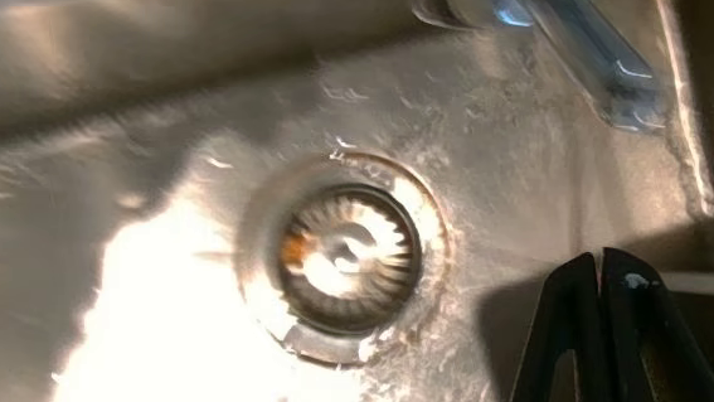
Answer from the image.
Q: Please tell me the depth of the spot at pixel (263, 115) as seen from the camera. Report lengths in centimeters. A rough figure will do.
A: 47
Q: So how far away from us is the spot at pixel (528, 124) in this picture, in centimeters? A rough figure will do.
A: 50
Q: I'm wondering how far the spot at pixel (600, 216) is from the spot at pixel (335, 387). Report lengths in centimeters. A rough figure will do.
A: 19
